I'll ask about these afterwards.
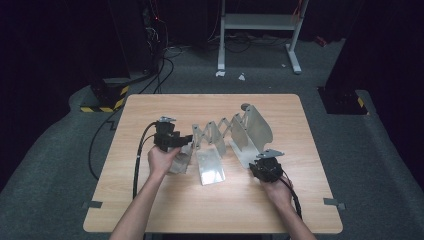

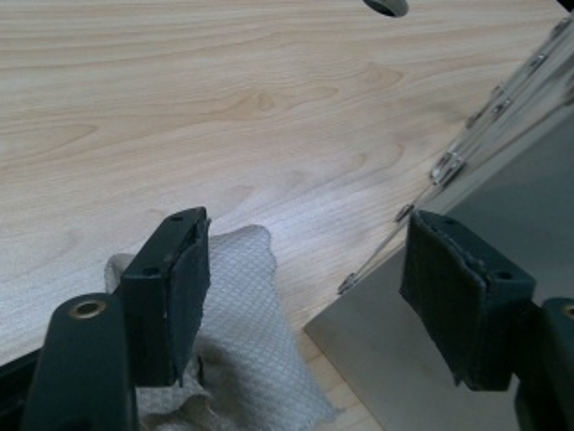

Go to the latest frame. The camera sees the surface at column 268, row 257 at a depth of 17.0 cm.
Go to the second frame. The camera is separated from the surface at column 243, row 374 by 12.3 cm.
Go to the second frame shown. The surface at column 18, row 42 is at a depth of 22.2 cm.
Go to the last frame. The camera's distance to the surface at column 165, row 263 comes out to 7.4 cm.
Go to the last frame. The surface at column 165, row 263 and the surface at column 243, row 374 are 6.5 cm apart.
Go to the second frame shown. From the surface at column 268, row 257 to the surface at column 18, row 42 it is 20.0 cm.
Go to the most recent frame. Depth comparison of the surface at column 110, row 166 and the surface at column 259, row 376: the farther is the surface at column 110, row 166.
